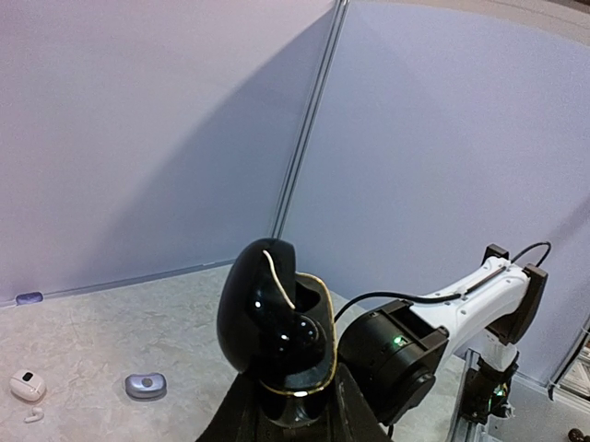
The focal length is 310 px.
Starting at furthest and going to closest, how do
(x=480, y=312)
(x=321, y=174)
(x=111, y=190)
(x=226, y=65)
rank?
(x=321, y=174) > (x=226, y=65) > (x=111, y=190) > (x=480, y=312)

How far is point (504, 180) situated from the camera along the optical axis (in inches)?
27.01

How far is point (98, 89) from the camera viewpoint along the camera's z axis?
46.9 cm

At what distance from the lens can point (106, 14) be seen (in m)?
0.413

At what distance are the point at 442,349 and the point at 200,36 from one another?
70.0 centimetres

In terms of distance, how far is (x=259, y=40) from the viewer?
0.724m

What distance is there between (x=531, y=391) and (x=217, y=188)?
102.3 centimetres

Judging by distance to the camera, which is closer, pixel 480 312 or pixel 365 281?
pixel 480 312

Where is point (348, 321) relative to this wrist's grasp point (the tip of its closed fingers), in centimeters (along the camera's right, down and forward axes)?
(14.3, 22.0, 68.2)

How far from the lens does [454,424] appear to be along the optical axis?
459mm

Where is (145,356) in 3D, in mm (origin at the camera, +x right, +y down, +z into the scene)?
(-250, 238, 457)

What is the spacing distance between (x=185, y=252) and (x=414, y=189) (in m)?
0.651

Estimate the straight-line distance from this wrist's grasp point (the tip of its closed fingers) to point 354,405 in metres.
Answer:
0.029

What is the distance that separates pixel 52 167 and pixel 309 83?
782mm

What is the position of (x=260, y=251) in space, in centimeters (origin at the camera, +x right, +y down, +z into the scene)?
(-0.9, 1.0, 8.9)

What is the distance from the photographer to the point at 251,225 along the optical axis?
98.6cm

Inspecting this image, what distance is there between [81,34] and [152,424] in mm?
629

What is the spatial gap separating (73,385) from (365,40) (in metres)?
1.119

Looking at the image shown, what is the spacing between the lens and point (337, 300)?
880mm

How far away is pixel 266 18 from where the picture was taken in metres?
0.707

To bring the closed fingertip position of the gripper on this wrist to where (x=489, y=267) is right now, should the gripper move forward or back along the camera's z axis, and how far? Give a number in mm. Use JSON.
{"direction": "forward", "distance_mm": 222}

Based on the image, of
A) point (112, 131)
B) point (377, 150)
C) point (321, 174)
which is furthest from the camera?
point (321, 174)

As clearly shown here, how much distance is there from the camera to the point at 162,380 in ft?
1.302

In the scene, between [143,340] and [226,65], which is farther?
[226,65]

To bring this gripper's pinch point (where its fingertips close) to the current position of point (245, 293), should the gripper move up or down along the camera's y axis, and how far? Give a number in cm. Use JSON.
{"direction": "up", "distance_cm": 3.3}

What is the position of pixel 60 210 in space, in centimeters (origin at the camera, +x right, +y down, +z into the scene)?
(-44.4, -1.2, 48.8)

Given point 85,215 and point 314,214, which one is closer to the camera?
point 85,215
